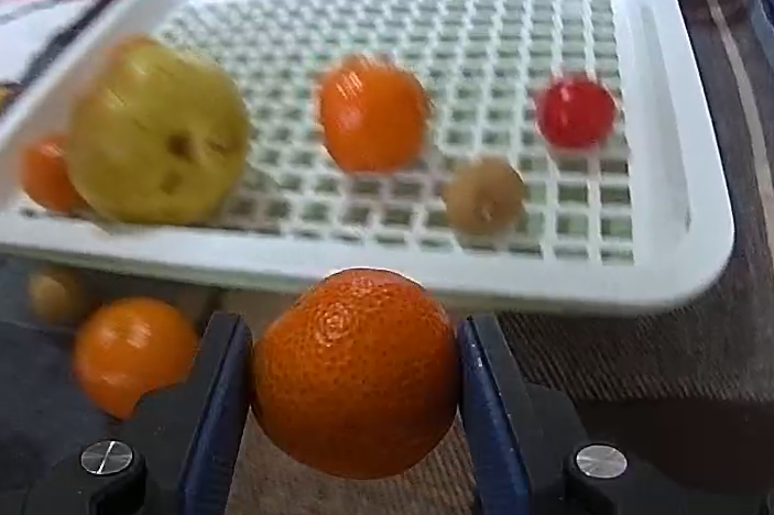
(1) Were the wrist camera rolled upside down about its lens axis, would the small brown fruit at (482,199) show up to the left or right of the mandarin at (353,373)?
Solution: left
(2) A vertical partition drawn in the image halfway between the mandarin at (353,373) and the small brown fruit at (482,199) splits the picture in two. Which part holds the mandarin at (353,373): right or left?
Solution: left
